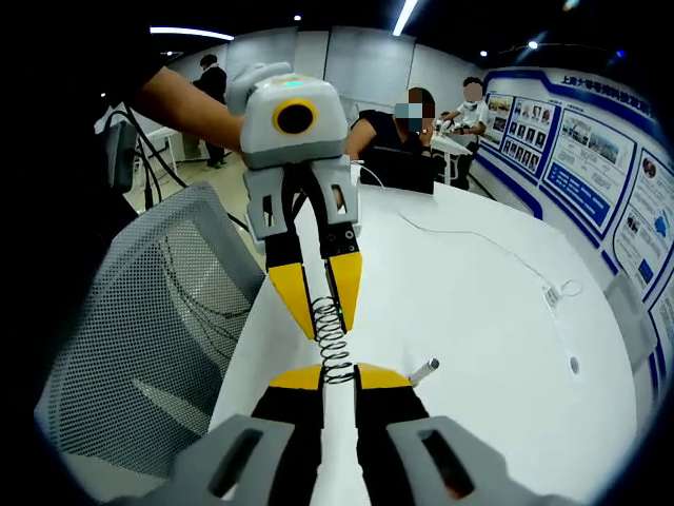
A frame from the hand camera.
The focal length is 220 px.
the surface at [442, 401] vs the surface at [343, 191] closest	The surface at [343, 191]
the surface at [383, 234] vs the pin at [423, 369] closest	The pin at [423, 369]
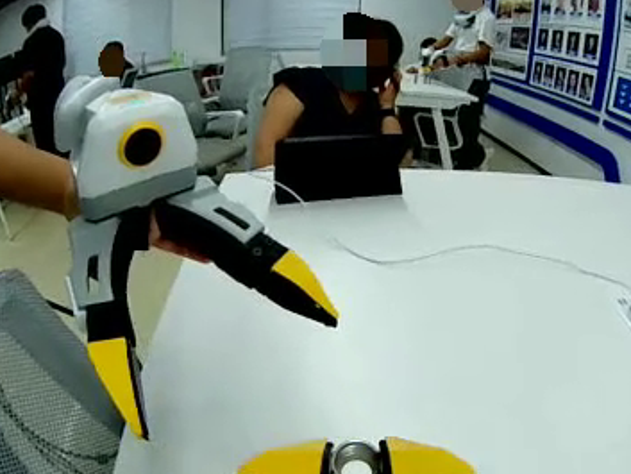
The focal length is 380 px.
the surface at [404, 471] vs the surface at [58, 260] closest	The surface at [404, 471]
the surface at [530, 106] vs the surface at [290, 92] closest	The surface at [290, 92]
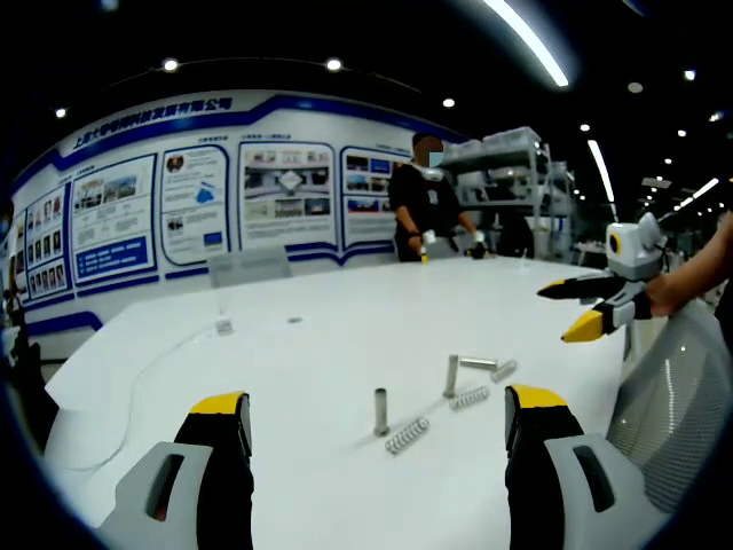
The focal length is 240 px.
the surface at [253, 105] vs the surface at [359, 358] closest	The surface at [359, 358]
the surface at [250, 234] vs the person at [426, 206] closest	The person at [426, 206]
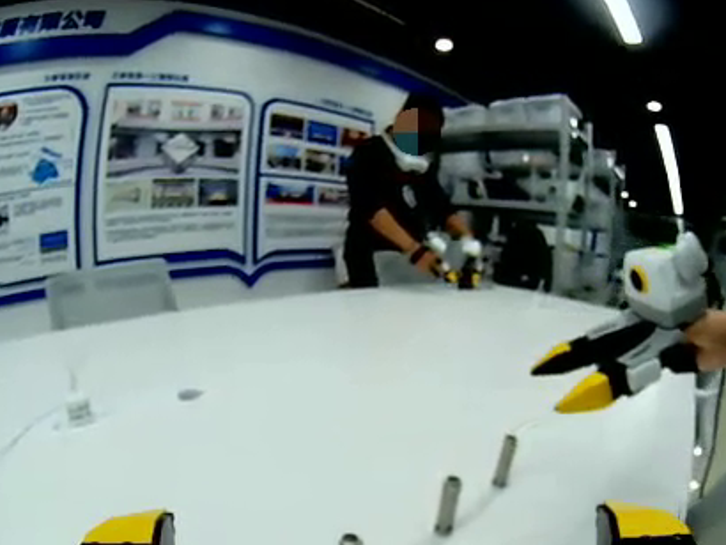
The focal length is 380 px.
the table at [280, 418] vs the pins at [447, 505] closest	The pins
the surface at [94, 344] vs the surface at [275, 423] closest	The surface at [275, 423]
